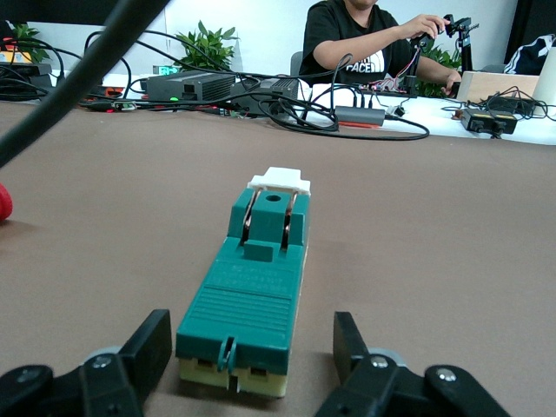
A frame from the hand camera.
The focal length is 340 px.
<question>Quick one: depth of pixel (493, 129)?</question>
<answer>0.68 m</answer>
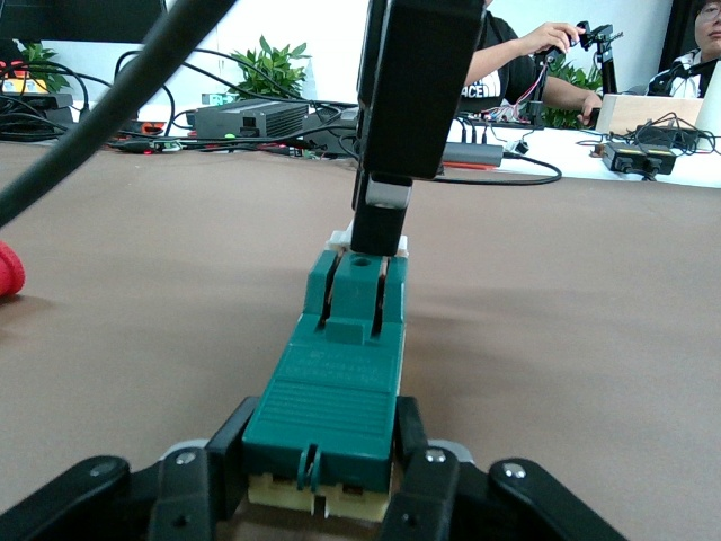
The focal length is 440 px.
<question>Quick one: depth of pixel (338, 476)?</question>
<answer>0.12 m</answer>
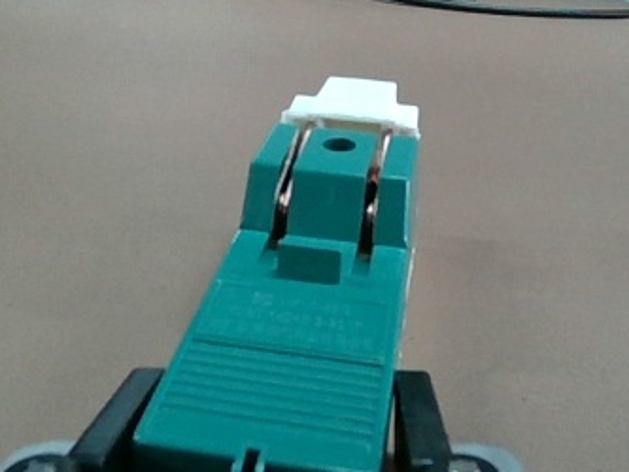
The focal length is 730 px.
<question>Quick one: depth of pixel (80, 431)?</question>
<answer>0.17 m</answer>
